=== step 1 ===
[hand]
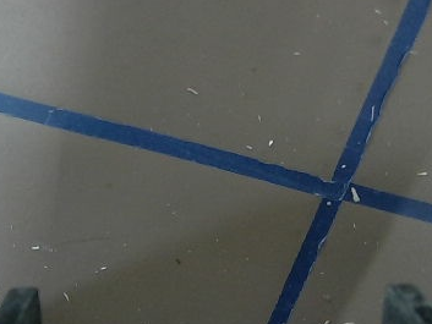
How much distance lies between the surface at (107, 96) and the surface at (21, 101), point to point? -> Straight line: 4.0 centimetres.
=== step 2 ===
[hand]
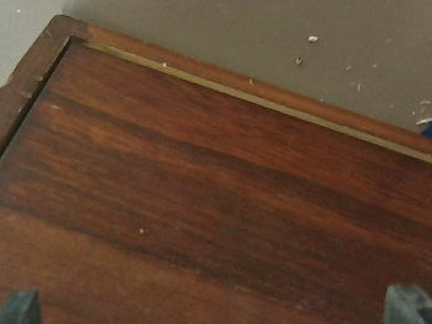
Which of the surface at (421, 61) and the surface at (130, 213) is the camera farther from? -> That would be the surface at (421, 61).
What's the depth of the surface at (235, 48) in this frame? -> Depth: 25.8 centimetres.
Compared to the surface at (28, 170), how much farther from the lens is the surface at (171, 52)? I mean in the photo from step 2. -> Around 6.4 centimetres, I think.
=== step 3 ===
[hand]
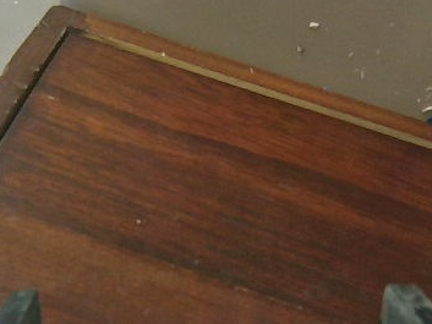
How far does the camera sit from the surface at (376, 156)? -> Somewhere near 24.3 centimetres.
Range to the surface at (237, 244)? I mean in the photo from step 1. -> Approximately 29.2 centimetres.
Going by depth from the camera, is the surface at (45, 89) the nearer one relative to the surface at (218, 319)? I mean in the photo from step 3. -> No.
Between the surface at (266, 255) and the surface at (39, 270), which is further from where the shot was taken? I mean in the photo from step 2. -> The more distant is the surface at (266, 255).
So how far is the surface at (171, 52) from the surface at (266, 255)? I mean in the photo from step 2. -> Close to 10.8 centimetres.
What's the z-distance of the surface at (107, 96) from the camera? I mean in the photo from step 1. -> About 25.8 centimetres from the camera.
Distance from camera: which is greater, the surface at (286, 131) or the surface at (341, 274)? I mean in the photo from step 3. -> The surface at (286, 131), I'd say.
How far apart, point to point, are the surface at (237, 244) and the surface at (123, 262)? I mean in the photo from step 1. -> Straight line: 6.0 centimetres.
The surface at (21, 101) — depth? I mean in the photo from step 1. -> That's 25.8 centimetres.
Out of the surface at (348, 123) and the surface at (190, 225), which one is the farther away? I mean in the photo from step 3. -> I'd go with the surface at (348, 123).
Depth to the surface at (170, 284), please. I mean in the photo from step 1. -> It's roughly 30.1 centimetres from the lens.
